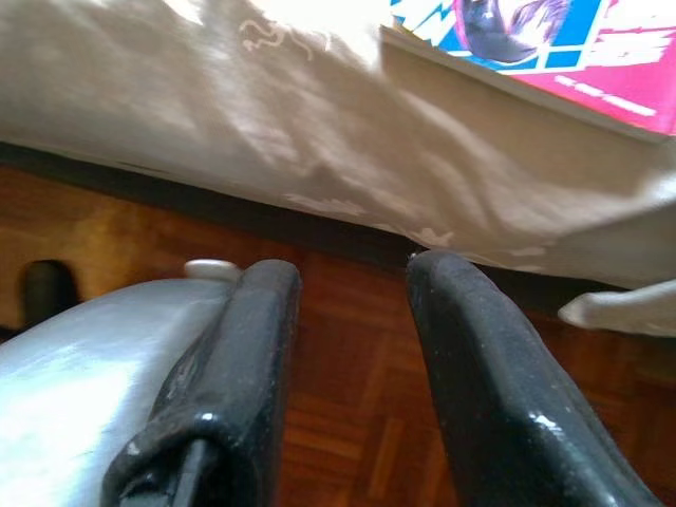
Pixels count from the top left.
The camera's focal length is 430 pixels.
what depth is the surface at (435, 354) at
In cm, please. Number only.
8.6

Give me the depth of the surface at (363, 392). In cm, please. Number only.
73.9

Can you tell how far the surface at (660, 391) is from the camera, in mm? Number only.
842

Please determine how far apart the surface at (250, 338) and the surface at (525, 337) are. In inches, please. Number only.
1.6

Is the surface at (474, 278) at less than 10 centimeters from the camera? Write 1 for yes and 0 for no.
1

